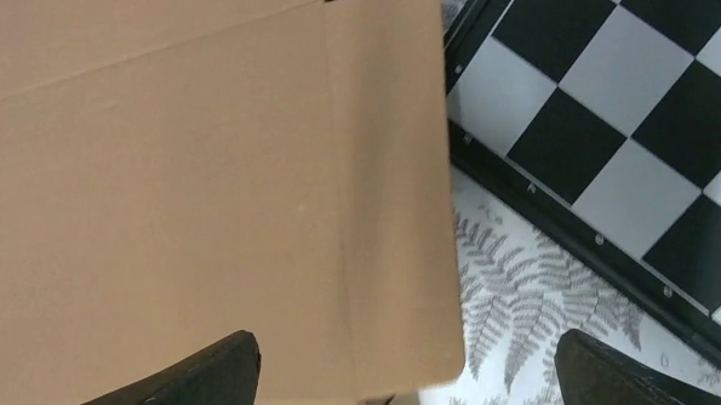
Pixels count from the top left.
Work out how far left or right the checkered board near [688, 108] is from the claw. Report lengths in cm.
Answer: That's 10.7 cm right.
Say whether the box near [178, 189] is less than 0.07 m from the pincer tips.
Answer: No.
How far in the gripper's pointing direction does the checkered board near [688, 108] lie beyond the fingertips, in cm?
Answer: That'd be 9.5 cm.
